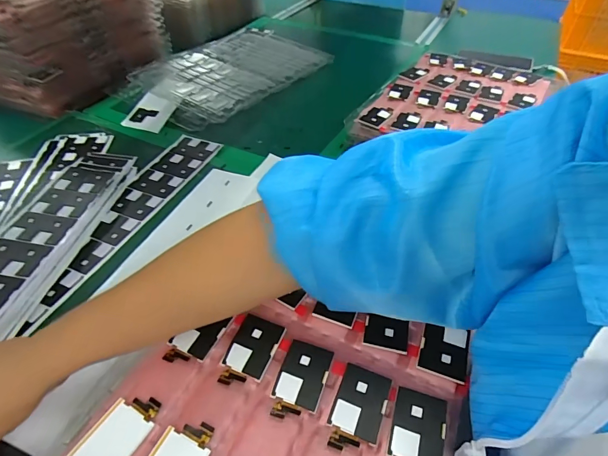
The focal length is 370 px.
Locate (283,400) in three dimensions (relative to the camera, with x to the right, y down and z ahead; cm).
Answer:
(-1.5, 12.3, 26.7)

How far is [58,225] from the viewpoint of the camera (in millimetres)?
450

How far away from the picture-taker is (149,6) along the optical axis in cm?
76.6

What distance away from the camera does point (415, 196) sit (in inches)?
7.75

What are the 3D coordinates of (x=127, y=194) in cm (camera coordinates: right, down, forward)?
(-24.6, -4.7, 52.1)

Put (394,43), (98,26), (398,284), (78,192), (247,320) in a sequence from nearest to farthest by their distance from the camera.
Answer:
1. (398,284)
2. (247,320)
3. (78,192)
4. (98,26)
5. (394,43)

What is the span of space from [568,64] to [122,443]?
158.9 centimetres

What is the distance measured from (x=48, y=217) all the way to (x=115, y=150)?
18.7cm

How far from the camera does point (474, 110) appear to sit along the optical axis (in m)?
0.569

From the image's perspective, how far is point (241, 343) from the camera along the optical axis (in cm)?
29.6

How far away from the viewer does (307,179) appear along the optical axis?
0.237m

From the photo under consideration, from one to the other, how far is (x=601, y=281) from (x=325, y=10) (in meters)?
1.246

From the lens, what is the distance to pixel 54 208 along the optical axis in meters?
0.468

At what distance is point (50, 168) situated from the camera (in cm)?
54.6

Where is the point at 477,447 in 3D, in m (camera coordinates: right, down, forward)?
(0.094, 0.119, 0.202)

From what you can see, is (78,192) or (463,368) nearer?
(463,368)

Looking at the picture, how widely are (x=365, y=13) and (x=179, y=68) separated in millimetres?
711

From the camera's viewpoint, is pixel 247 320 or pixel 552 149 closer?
pixel 552 149

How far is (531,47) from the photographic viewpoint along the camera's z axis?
44.53 inches

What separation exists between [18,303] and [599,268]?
1.540ft

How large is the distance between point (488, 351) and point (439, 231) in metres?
0.086

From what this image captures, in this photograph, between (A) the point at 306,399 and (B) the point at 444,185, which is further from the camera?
(A) the point at 306,399

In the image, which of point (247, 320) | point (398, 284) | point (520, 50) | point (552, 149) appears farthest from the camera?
point (520, 50)
